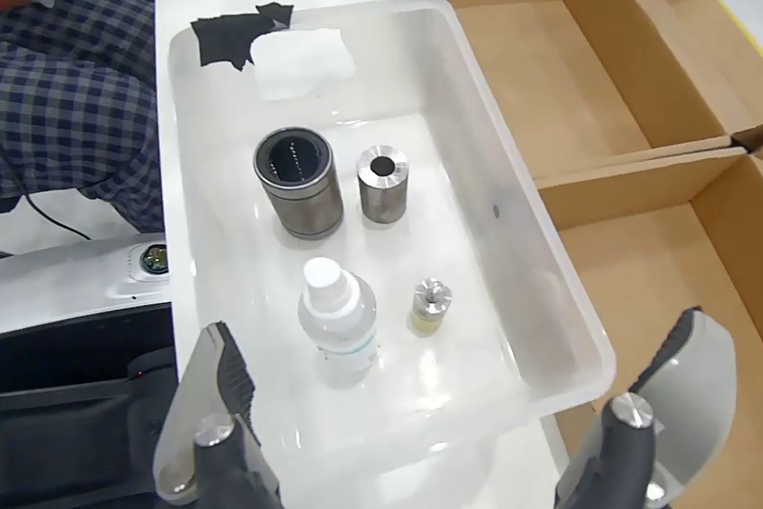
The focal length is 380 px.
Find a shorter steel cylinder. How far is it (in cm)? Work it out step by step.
Pixel: (381, 186)
Edges: (378, 222), (385, 144)
Size in the image = √((385 − 378)² + (222 − 144)²) = 78 px
Actual size ≈ 6.1 cm
Depth = focal length × actual size / size in the image = 380 × 6.1 / 78 = 29.7 cm
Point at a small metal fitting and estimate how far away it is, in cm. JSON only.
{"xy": [430, 305], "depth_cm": 25.2}
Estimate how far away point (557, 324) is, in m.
0.23
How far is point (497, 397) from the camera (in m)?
0.28
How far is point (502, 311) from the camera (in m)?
0.30
